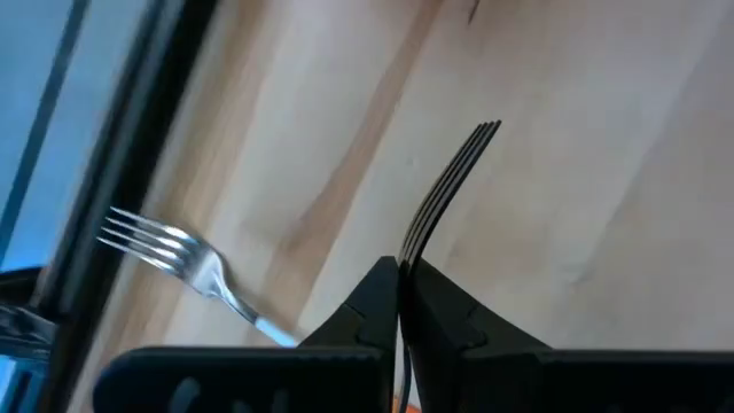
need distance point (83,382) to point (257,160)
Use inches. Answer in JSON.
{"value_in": 5.6}

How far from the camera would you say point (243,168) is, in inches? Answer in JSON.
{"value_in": 6.2}

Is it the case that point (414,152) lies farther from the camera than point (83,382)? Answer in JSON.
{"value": false}

